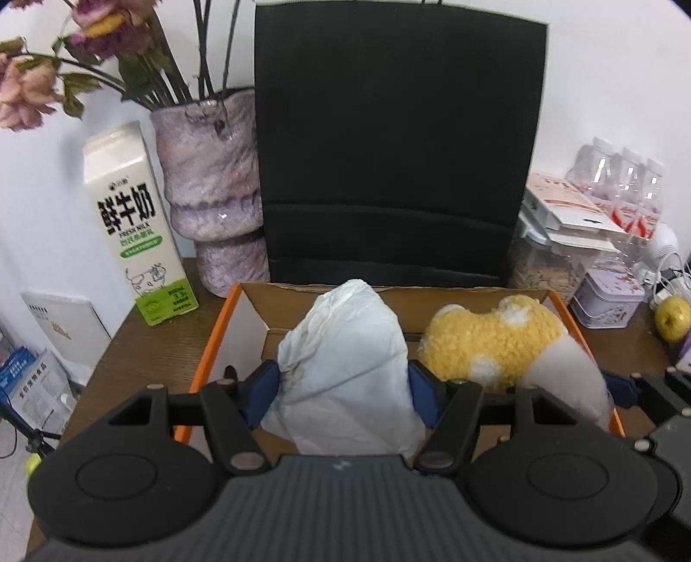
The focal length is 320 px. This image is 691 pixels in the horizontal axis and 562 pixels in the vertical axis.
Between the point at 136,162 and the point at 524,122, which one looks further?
the point at 136,162

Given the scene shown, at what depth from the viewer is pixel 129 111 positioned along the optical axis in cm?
33.9

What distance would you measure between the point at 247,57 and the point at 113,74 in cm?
15.9

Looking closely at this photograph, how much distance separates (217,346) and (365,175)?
0.197m

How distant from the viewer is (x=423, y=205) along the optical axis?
0.291 meters

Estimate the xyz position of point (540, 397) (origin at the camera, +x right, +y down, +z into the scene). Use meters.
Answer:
(0.061, 0.034, 0.082)

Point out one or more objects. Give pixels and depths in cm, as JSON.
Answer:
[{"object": "tall black paper bag", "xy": [389, 143], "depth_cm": 26.0}, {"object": "green-and-white milk carton", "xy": [138, 225], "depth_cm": 28.0}, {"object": "crumpled white tissue pack", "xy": [346, 368], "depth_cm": 13.8}, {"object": "mottled purple ceramic vase", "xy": [212, 190], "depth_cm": 28.2}, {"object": "dark wooden table", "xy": [151, 346], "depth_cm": 32.7}]

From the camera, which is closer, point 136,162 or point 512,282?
point 136,162

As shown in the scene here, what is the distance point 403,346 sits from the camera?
0.149m

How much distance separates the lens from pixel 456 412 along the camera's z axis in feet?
0.264

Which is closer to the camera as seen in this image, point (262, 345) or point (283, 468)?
point (283, 468)

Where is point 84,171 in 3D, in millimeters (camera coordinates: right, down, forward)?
(-255, -114, 226)

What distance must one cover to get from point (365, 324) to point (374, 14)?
0.795 ft

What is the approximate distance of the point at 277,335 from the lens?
13.36 inches

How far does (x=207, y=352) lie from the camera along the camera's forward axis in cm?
23.4

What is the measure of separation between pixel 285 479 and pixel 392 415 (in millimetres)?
86

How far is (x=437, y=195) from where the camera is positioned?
0.924 ft

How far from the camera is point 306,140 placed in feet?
0.874
